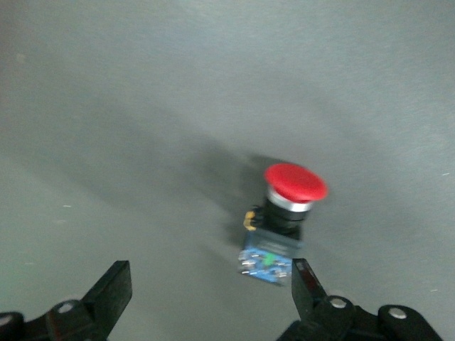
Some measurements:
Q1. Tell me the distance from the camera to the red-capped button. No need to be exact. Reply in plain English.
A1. The red-capped button appears at a camera distance of 17 centimetres.

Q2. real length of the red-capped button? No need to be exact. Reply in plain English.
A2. At full length, the red-capped button measures close to 4 centimetres.

